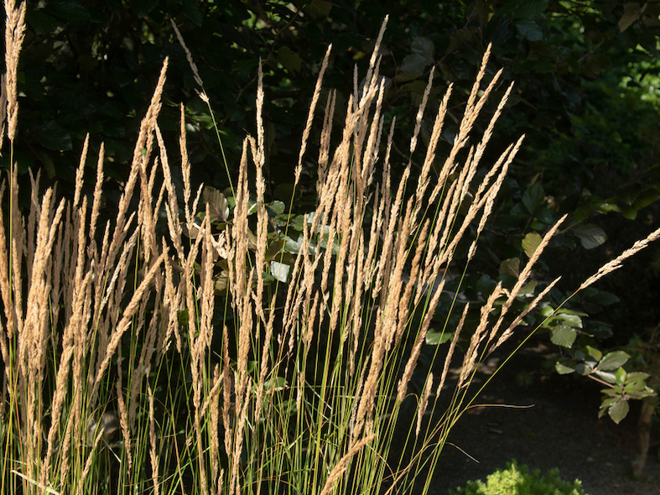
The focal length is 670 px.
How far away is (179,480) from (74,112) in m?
1.00

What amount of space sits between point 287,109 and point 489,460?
1979mm

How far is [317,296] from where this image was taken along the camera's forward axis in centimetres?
125

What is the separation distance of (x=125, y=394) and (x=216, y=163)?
2.33ft

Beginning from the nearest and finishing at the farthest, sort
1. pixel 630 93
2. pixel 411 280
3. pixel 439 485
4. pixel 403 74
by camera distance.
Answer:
pixel 411 280
pixel 403 74
pixel 439 485
pixel 630 93

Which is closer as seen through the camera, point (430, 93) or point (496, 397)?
point (430, 93)

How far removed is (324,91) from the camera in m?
1.82

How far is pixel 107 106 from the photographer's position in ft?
6.02

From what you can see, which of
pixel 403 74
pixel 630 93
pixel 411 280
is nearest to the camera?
pixel 411 280

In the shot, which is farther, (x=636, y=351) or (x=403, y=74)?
(x=636, y=351)

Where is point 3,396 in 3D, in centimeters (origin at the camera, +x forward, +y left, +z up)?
(139, 67, -31)

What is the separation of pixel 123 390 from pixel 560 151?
2800 mm

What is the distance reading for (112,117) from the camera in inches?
74.7

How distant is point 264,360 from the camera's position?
1.15 metres

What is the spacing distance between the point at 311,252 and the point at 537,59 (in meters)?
0.93

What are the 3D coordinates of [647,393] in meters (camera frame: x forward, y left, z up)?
(1.75, -0.85, -0.39)

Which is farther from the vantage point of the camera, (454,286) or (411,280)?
(454,286)

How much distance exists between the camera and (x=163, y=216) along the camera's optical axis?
179 cm

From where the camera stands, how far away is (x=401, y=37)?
225cm

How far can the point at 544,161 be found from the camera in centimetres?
374

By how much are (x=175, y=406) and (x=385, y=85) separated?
41.5 inches

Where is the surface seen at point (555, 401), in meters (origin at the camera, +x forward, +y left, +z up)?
(3.78, -1.30, -0.89)

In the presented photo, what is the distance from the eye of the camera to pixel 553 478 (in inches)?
93.7
